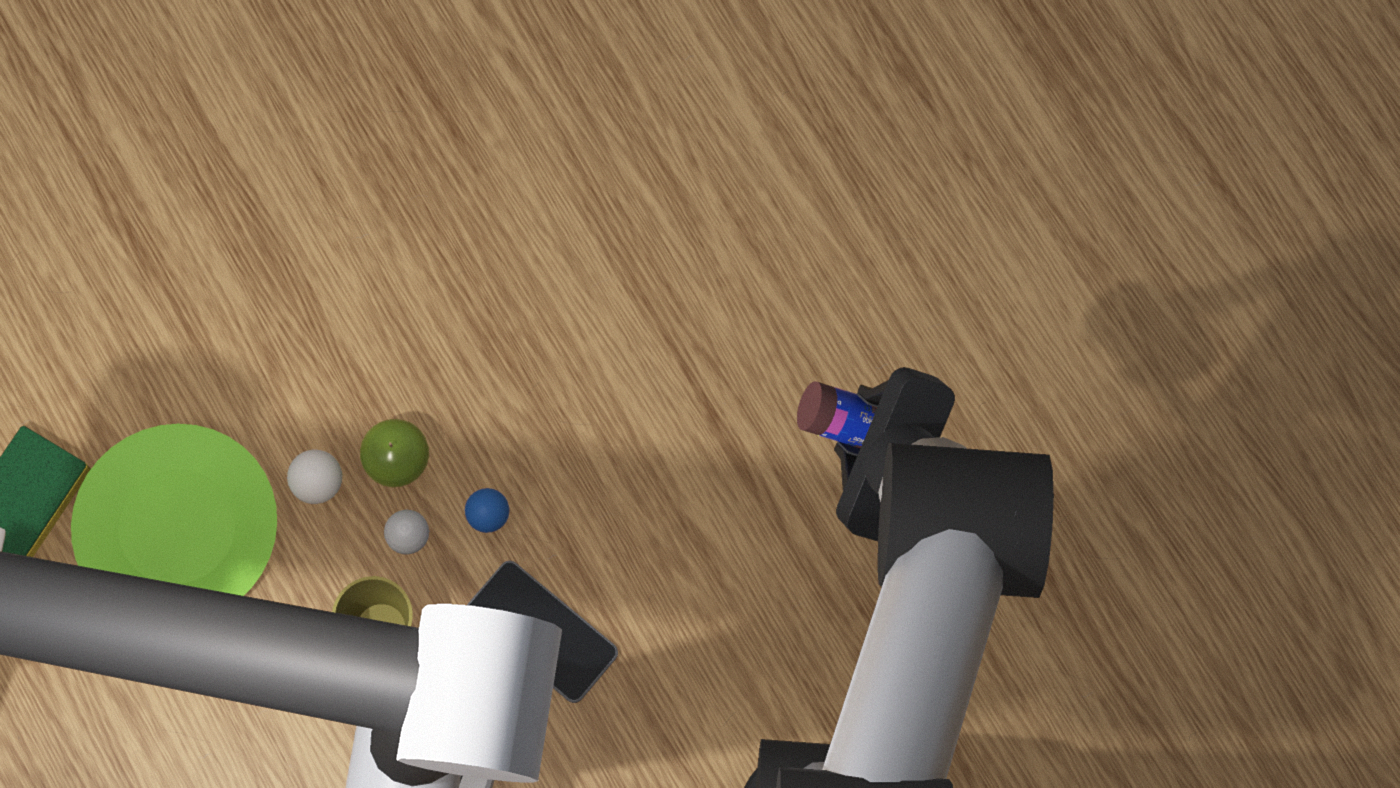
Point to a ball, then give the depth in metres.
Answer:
[314, 476], 2.366 metres

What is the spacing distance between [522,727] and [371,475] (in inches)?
29.63

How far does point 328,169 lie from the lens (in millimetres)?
2495

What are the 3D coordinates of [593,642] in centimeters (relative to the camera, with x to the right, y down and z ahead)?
(-10.1, 23.6, 237.6)

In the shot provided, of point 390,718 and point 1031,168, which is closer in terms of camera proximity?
point 390,718

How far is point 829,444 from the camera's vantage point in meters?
2.435

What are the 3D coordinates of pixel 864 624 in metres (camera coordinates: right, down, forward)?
(0.157, 0.221, 2.393)

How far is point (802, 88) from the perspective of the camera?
2523mm

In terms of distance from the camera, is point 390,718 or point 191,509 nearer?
point 390,718

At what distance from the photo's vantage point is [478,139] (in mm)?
2505

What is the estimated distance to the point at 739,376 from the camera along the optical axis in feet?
8.037

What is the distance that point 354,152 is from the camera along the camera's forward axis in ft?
8.200

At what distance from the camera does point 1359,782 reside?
2.364m

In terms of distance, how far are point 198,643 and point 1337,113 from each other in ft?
4.418

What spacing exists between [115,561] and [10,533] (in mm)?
101

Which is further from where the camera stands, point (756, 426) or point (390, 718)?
point (756, 426)

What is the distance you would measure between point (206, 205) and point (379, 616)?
1.481ft

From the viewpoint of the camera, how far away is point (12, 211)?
8.133 feet
